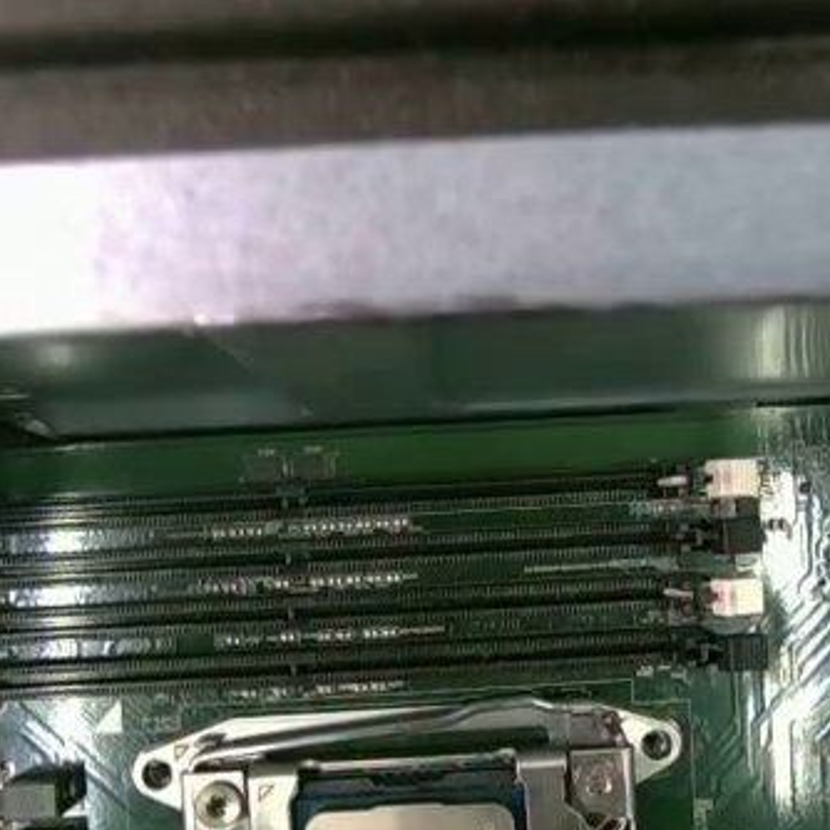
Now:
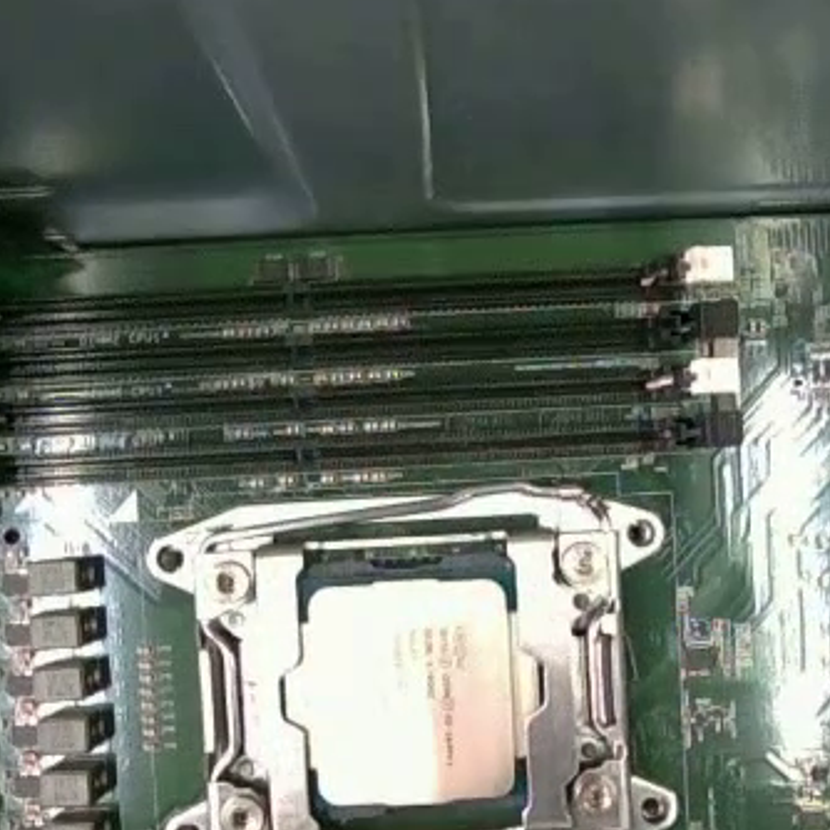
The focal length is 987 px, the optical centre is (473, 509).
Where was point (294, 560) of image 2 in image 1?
[289, 780]
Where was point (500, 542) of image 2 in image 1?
[509, 760]
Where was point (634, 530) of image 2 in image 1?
[650, 741]
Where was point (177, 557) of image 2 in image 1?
[165, 772]
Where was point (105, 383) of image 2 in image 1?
[86, 589]
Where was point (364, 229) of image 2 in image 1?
[362, 422]
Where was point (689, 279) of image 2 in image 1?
[710, 492]
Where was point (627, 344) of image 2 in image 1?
[643, 542]
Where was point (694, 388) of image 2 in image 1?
[715, 608]
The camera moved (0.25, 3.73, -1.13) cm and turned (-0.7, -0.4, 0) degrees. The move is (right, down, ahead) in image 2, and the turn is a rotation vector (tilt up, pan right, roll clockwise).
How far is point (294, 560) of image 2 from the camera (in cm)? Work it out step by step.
Match in image 1: (289, 780)
Lens distortion: small
Corrected for the turn = (289, 780) rotated by (0.7, 0.4, 0) degrees = (297, 767)
Shift in y = 767 - 560 = 207 px
Pixels from centre = 767 - 509 = 258 px
Depth = (focal length * move down - pixels from centre * move ahead) / shift = (987 * 3.73 - 258 * (-1.13)) / 207 = (3681.51 - (-291.54)) / 207 = 3973.05 / 207 = 19.2 cm
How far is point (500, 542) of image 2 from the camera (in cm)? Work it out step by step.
Match in image 1: (509, 760)
Lens distortion: small
Corrected for the turn = (509, 760) rotated by (0.7, 0.4, 0) degrees = (516, 747)
Shift in y = 747 - 542 = 205 px
Pixels from centre = 747 - 509 = 238 px
Depth = (focal length * move down - pixels from centre * move ahead) / shift = (987 * 3.73 - 238 * (-1.13)) / 205 = (3681.51 - (-268.94)) / 205 = 3950.45 / 205 = 19.3 cm
